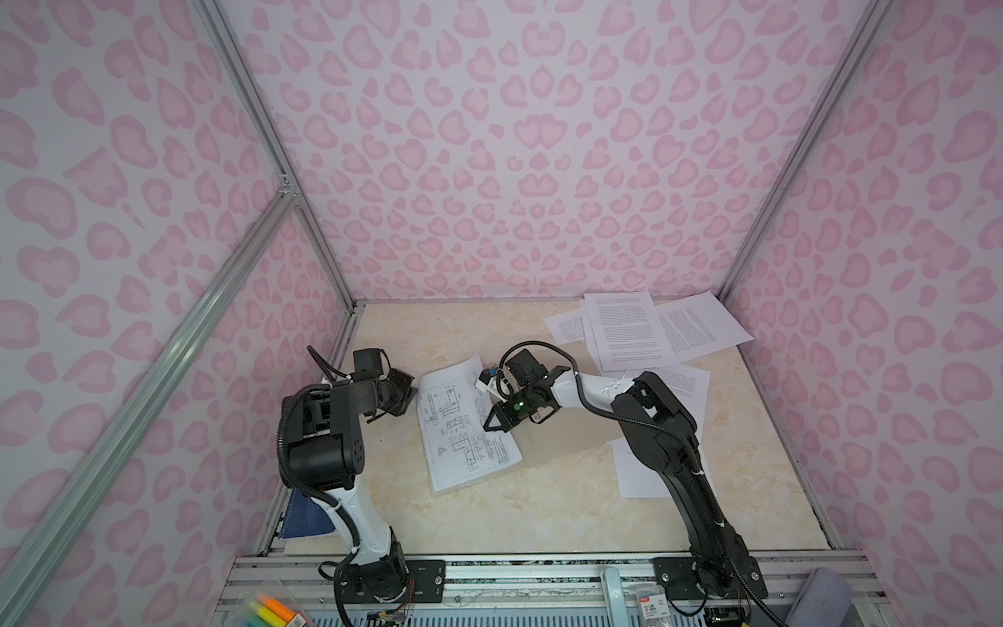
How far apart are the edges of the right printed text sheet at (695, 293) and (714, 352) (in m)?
0.209
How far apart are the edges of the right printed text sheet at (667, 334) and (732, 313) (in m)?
0.229
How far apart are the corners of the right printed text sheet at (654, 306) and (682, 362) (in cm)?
20.4
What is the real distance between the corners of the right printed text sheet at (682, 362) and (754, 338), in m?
0.245
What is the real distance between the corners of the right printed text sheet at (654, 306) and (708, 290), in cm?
20.0
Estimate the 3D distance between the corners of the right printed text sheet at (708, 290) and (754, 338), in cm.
20.4
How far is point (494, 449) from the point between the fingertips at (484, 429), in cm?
5.4
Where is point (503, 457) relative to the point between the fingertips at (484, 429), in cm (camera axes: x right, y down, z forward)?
4.7, 5.8, -3.7
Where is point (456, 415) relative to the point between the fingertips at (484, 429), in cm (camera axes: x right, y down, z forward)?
-7.2, -2.8, 3.1
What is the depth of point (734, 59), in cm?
78.1
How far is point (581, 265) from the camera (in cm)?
117.0
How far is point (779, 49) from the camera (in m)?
0.769
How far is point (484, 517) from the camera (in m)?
0.832
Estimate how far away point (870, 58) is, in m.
0.742
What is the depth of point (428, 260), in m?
1.151
